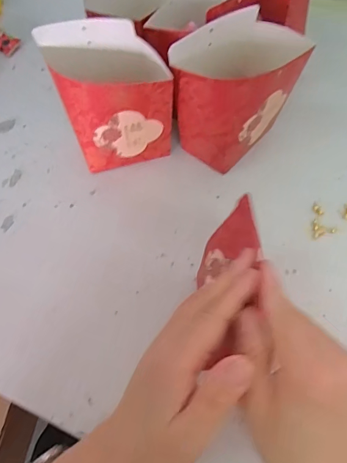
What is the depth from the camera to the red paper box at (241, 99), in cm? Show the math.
Edges: (282, 25), (193, 157)
Physical size across the line of sight ~ 17.4 cm
Size in the image = sqrt((282 - 193)**2 + (157 - 25)**2) = 159 px
Focal length ~ 370 px
Depth = focal length * physical size / size in the image = 370 * 17.4 / 159 = 40.5 cm
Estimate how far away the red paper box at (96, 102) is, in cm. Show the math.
Edges: (86, 18), (146, 160)
Physical size across the line of sight ~ 17.1 cm
Size in the image = sqrt((146 - 86)**2 + (160 - 18)**2) = 154 px
Depth = focal length * physical size / size in the image = 370 * 17.1 / 154 = 41.1 cm
